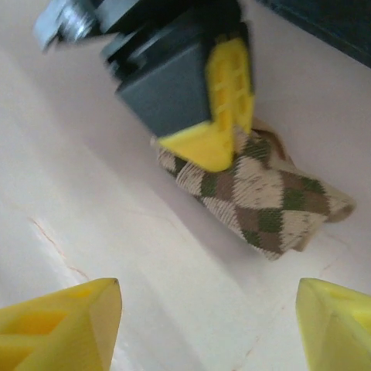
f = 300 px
Question: What's the approach distance from the fingertips to the diamond-patterned sock at (268,205)? Answer in a sentence.
Answer: The approach depth from the fingertips to the diamond-patterned sock at (268,205) is about 0.071 m.

Question: left shift needed to align gripper with the diamond-patterned sock at (268,205)? Reply YES or NO.
Answer: NO

